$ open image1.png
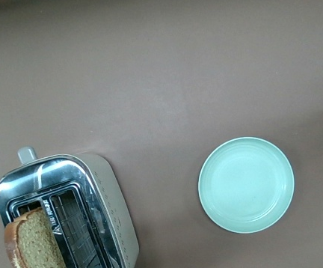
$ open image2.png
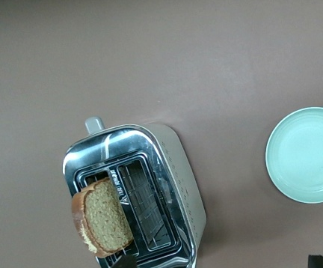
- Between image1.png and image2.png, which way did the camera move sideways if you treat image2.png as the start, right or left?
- right
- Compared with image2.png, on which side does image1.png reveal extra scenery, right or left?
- right
